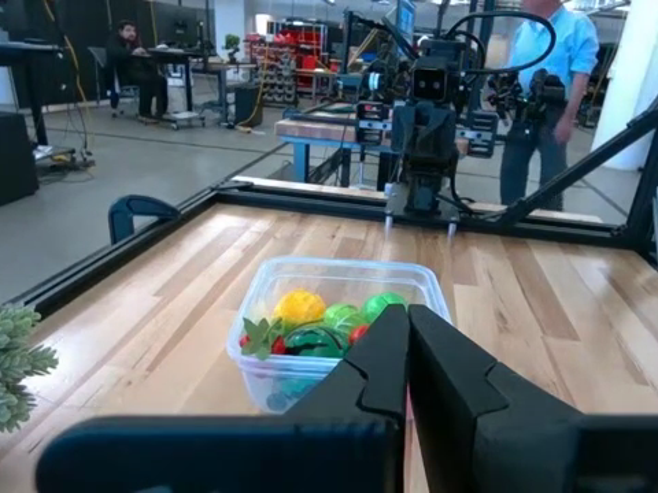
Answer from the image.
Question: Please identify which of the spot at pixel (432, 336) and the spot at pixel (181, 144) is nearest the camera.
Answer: the spot at pixel (432, 336)

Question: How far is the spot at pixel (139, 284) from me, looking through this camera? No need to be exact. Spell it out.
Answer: five hundred thirty millimetres

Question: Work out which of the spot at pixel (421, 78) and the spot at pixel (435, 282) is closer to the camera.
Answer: the spot at pixel (435, 282)

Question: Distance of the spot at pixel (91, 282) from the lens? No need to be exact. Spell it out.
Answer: five hundred twenty millimetres

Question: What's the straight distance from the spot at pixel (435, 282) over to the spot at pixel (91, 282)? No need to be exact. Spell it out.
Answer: three hundred seventy-nine millimetres

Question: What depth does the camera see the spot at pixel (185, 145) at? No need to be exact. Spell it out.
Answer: four thousand eight hundred eighty-five millimetres

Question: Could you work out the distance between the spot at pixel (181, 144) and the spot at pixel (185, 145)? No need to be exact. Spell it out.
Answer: ninety-four millimetres

